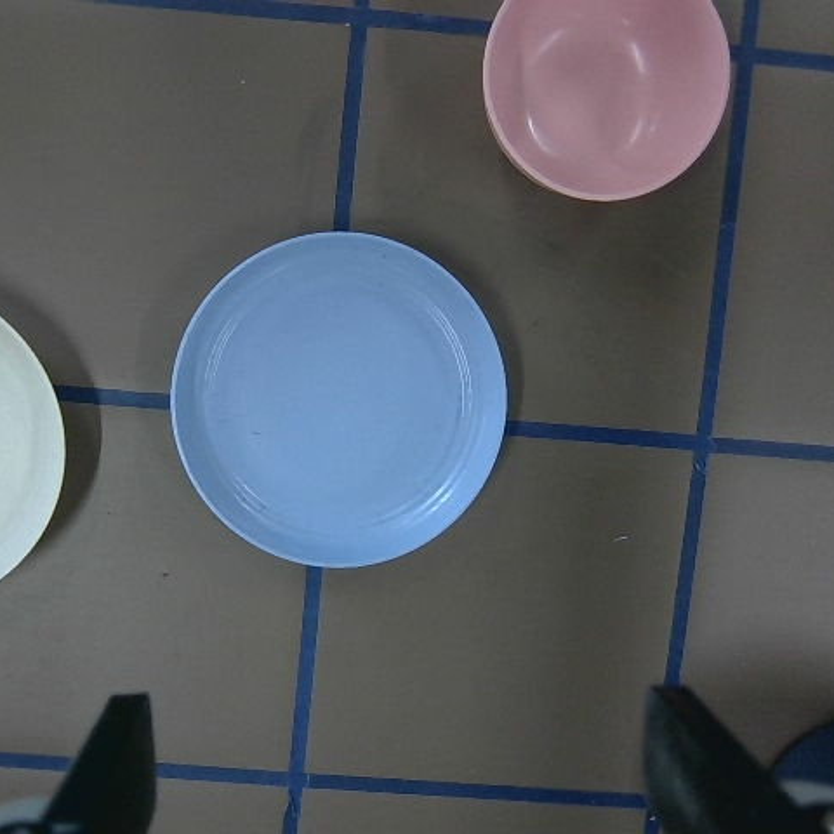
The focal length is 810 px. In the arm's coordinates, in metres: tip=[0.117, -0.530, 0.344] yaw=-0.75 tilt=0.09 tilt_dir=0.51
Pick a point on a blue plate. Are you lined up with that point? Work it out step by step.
Blue plate: at (339, 391)
Going straight down, the gripper lands at: (340, 495)
Offset right in the image ≈ 0.001 m
Offset up in the image ≈ 0.065 m
Image right, in the arm's axes = (cos(yaw), sin(yaw)) = (cos(-0.75), sin(-0.75)) = (0.732, -0.682)
Image up, in the arm's axes = (-sin(yaw), cos(yaw)) = (0.682, 0.732)
Move = offset right × image right + offset up × image up = 0.001 × (0.732, -0.682) + 0.065 × (0.682, 0.732) = (0.045, 0.047) m
Goal = tip + move = (0.117, -0.530) + (0.045, 0.047) = (0.162, -0.483) m
Length of the move = √(0.045² + 0.047²) = 0.065 m
Lined up (within 0.02 m)? 0.065 ≥ 0.02, so no
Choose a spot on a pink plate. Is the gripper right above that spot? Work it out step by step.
Pink plate: at (605, 91)
Going straight down, the gripper lands at: (340, 495)
Offset right in the image ≈ 0.164 m
Offset up in the image ≈ 0.242 m
Image right, in the arm's axes = (cos(yaw), sin(yaw)) = (cos(-0.75), sin(-0.75)) = (0.732, -0.682)
Image up, in the arm's axes = (-sin(yaw), cos(yaw)) = (0.682, 0.732)
Move = offset right × image right + offset up × image up = 0.164 × (0.732, -0.682) + 0.242 × (0.682, 0.732) = (0.285, 0.065) m
Goal = tip + move = (0.117, -0.530) + (0.285, 0.065) = (0.402, -0.465) m
Length of the move = √(0.285² + 0.065²) = 0.292 m
Lined up (within 0.02 m)? 0.292 ≥ 0.02, so no
